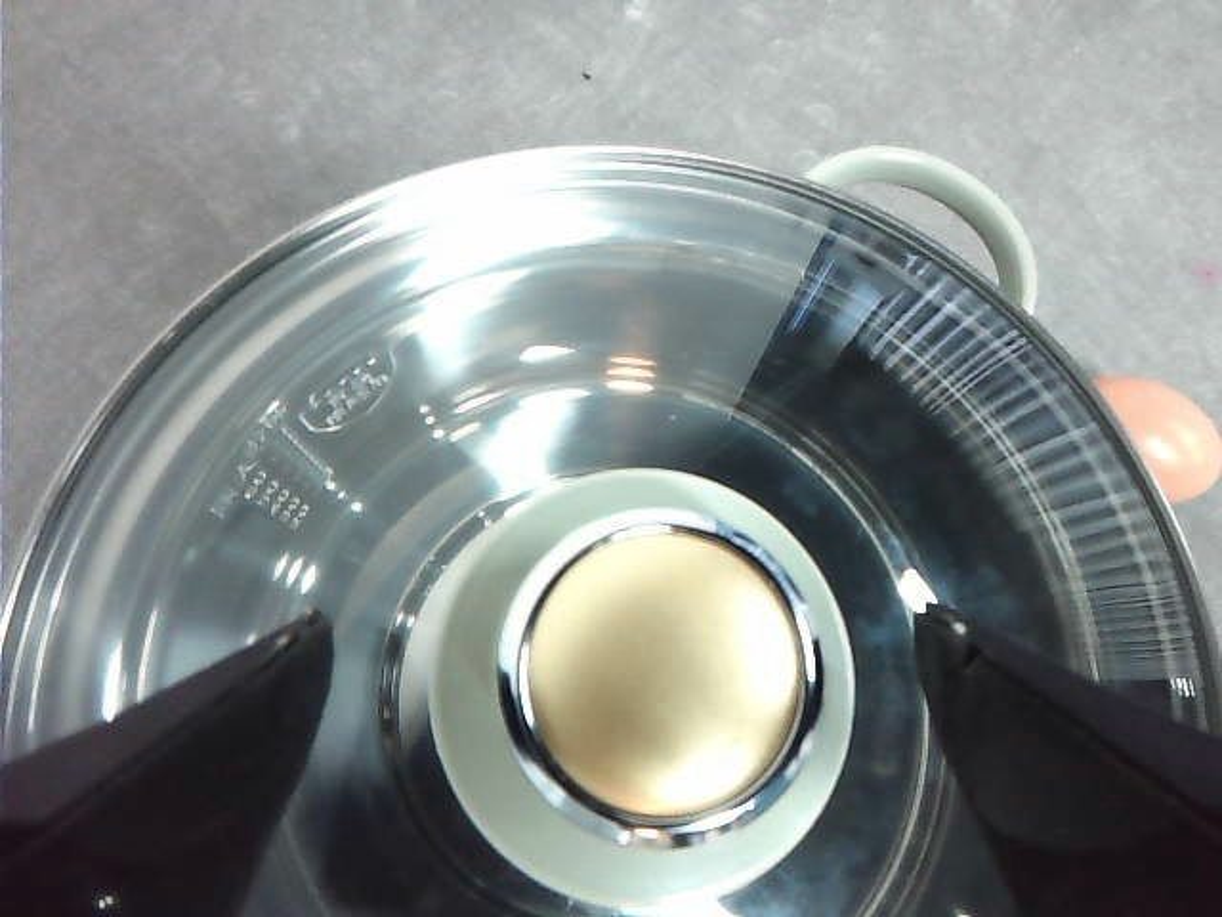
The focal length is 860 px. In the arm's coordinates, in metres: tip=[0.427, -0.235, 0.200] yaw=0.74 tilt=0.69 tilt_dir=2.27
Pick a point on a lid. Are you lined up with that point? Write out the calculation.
Lid: pixel (516, 362)
Where the gripper would land if lowered straight down: (624, 634)
Gap right in the picture ≈ -0.026 m
Gap up in the picture ≈ 0.083 m
Picture right, in the arm's axes = (cos(yaw), sin(yaw)) = (cos(0.74), sin(0.74)) = (0.738, 0.674)
Picture up, in the arm's axes = (-sin(yaw), cos(yaw)) = (-0.674, 0.738)
Move = gap right × picture right + gap up × picture up = -0.026 × (0.738, 0.674) + 0.083 × (-0.674, 0.738) = (-0.075, 0.044) m
New position = tip + move = (0.427, -0.235) + (-0.075, 0.044) = (0.352, -0.191) m
Distance to move = √((-0.075)² + 0.044²) = 0.087 m
Lined up (within 0.02 m)? 0.087 ≥ 0.02, so no
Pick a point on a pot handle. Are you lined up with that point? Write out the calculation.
Pot handle: pixel (940, 180)
Where the gripper would land if lowered straight down: (624, 634)
Gap right in the picture ≈ 0.088 m
Gap up in the picture ≈ 0.129 m
Picture right, in the arm's axes = (cos(yaw), sin(yaw)) = (cos(0.74), sin(0.74)) = (0.738, 0.674)
Picture up, in the arm's axes = (-sin(yaw), cos(yaw)) = (-0.674, 0.738)
Move = gap right × picture right + gap up × picture up = 0.088 × (0.738, 0.674) + 0.129 × (-0.674, 0.738) = (-0.022, 0.155) m
New position = tip + move = (0.427, -0.235) + (-0.022, 0.155) = (0.405, -0.080) m
Distance to move = √((-0.022)² + 0.155²) = 0.157 m
Lined up (within 0.02 m)? 0.157 ≥ 0.02, so no
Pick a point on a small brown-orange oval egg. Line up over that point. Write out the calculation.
Small brown-orange oval egg: pixel (1177, 440)
Where the gripper would land if lowered straight down: (624, 634)
Gap right in the picture ≈ 0.204 m
Gap up in the picture ≈ 0.089 m
Picture right, in the arm's axes = (cos(yaw), sin(yaw)) = (cos(0.74), sin(0.74)) = (0.738, 0.674)
Picture up, in the arm's axes = (-sin(yaw), cos(yaw)) = (-0.674, 0.738)
Move = gap right × picture right + gap up × picture up = 0.204 × (0.738, 0.674) + 0.089 × (-0.674, 0.738) = (0.091, 0.203) m
New position = tip + move = (0.427, -0.235) + (0.091, 0.203) = (0.518, -0.032) m
Distance to move = √(0.091² + 0.203²) = 0.222 m
Lined up already (within 0.02 m)? 0.222 ≥ 0.02, so no
